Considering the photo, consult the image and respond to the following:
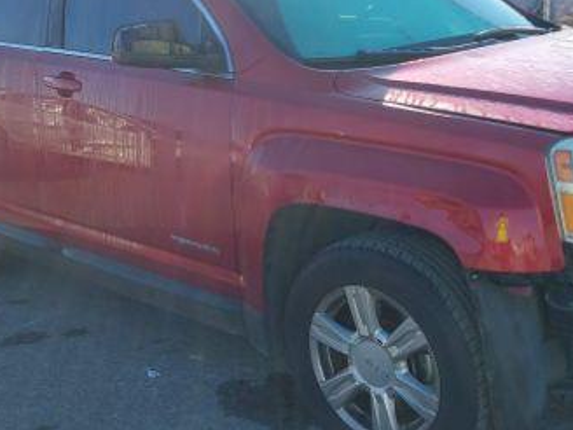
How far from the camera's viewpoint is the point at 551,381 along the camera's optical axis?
292 centimetres

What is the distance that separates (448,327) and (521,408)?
1.07 feet

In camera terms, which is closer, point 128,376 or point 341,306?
point 341,306

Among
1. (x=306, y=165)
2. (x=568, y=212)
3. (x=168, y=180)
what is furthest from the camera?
(x=168, y=180)

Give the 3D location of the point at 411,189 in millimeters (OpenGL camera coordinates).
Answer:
(382, 77, -2860)

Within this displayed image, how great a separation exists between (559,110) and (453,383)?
91 centimetres

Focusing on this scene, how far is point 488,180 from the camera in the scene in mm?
2730

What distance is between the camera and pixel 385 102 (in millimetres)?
3029

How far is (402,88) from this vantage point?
10.1 feet

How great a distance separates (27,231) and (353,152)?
87.9 inches

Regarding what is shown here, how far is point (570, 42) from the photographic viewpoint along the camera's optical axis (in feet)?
12.5

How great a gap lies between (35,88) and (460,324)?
236 cm

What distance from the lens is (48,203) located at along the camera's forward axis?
4.47 meters

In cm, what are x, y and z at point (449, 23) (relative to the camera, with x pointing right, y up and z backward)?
(69, 80, -391)

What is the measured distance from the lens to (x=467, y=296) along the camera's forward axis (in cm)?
288

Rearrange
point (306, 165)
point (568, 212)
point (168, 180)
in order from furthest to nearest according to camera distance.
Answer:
1. point (168, 180)
2. point (306, 165)
3. point (568, 212)

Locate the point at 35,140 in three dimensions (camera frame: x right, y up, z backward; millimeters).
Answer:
(-1131, 337, -4387)

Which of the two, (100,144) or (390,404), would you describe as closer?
(390,404)

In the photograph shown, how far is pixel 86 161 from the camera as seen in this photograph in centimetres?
412

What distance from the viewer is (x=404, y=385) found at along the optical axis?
10.3ft

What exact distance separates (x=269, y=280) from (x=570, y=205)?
4.04 ft

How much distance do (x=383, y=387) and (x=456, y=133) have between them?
94 cm

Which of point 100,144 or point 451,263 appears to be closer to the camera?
point 451,263
